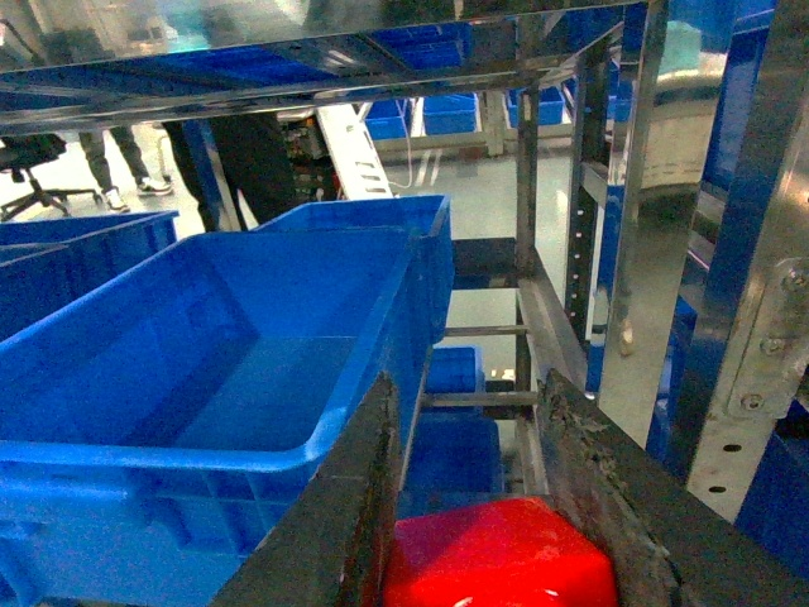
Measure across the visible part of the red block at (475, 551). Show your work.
True size ≈ 3.1 cm
Edges: (392, 551), (602, 551)
Size in the image = 602 − 392 = 210 px
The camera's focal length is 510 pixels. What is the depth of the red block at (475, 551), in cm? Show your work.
Distance from the camera = focal length × true size ÷ size in the image = 510 × 3.1 ÷ 210 = 7.5 cm
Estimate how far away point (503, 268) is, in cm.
112.5
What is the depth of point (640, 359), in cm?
31.9
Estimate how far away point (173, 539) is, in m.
0.32
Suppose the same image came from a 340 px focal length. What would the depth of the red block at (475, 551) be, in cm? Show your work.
Distance from the camera = focal length × true size ÷ size in the image = 340 × 3.1 ÷ 210 = 5.0 cm
